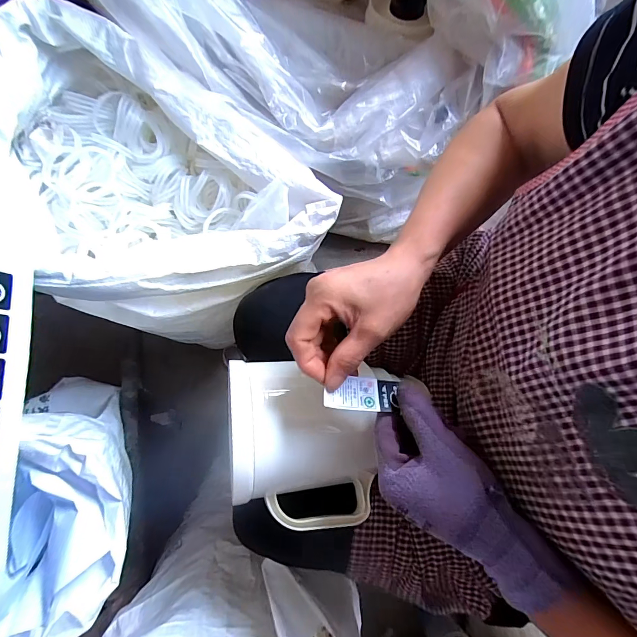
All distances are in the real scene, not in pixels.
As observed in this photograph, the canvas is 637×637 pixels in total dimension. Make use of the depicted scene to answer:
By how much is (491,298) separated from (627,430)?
0.11 meters

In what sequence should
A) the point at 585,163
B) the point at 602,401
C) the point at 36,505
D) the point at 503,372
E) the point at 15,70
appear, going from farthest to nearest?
the point at 36,505 > the point at 15,70 > the point at 503,372 > the point at 585,163 > the point at 602,401

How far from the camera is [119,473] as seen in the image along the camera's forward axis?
440 millimetres

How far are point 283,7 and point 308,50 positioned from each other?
0.09 meters

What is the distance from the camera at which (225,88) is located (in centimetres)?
41.0

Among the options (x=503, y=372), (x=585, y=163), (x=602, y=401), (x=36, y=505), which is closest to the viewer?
(x=602, y=401)

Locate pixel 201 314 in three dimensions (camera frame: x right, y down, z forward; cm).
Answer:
(-14.2, -0.5, 42.5)

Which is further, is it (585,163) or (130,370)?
(130,370)

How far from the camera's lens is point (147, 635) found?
13.97 inches

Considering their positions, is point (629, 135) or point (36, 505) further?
point (36, 505)

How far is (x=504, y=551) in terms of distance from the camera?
8.73 inches

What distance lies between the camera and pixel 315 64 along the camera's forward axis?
1.601 ft

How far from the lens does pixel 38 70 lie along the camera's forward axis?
1.239 ft

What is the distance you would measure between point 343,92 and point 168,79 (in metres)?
0.22

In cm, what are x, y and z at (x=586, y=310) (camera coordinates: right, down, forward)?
(14.2, -0.4, 18.6)

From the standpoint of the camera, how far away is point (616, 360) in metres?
0.17

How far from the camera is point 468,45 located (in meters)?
0.46

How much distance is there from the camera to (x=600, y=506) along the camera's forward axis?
18.6 centimetres

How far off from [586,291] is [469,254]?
0.755 feet

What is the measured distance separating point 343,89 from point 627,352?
46.1 cm

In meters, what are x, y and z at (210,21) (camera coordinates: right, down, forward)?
(-0.119, -0.325, 0.383)

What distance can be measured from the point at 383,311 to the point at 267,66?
1.159 ft
